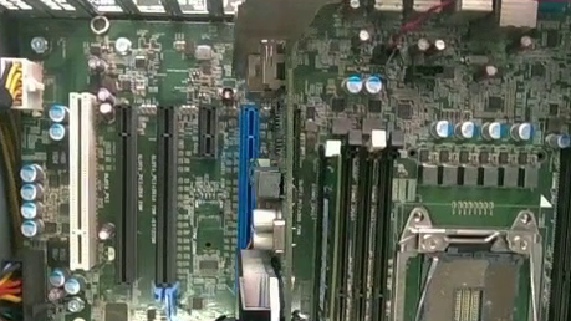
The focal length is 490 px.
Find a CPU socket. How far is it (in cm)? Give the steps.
Position in the image: (468, 283)
Edge pixels: (394, 305), (538, 310)
Span in pixels = sqrt((538 - 394)**2 + (310 - 305)**2) = 144 px
True span ~ 7.3 cm
Distance from the camera = focal length * true span / span in pixels = 490 * 7.3 / 144 = 24.8 cm
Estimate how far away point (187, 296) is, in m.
0.253
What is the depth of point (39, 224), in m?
0.245
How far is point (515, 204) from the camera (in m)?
0.250
